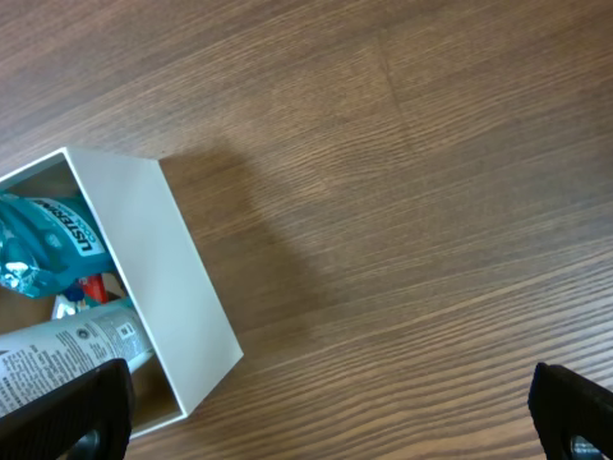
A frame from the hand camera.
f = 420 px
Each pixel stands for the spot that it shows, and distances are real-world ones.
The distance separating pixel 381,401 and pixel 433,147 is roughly 21.4 centimetres.
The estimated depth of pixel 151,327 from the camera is 27.0 centimetres.
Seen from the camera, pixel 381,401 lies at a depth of 34.3 centimetres.
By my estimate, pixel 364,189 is 33.3 centimetres from the camera.
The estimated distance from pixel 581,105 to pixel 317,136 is 20.4 centimetres.
